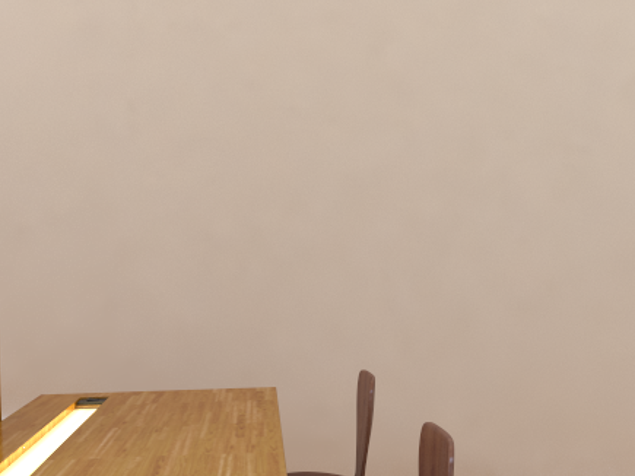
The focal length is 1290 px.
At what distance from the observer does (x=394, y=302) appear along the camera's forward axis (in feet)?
17.8

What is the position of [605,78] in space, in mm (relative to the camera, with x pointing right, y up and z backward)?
(1188, 665, -5482)

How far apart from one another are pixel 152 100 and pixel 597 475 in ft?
7.89

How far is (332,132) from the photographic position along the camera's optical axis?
5.43 metres

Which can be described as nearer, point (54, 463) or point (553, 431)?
point (54, 463)

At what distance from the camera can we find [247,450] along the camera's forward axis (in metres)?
2.86

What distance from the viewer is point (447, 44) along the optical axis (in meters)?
5.45

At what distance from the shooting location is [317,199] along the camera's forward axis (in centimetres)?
542

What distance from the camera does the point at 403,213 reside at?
17.8 feet

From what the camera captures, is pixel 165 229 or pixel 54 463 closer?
pixel 54 463

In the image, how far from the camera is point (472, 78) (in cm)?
546

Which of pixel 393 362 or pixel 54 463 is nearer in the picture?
pixel 54 463

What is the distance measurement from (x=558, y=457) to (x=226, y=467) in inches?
121

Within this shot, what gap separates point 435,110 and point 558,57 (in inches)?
21.7

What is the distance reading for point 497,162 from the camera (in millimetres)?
5457

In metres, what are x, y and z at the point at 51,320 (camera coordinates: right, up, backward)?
(-1.11, -0.35, -5.37)

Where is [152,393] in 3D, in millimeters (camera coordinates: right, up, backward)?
(-521, -490, -4067)

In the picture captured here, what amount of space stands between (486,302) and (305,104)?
1114 millimetres

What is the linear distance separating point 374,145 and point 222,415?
7.20 ft

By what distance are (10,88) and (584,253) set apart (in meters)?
2.49

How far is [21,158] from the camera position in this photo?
5.37 m
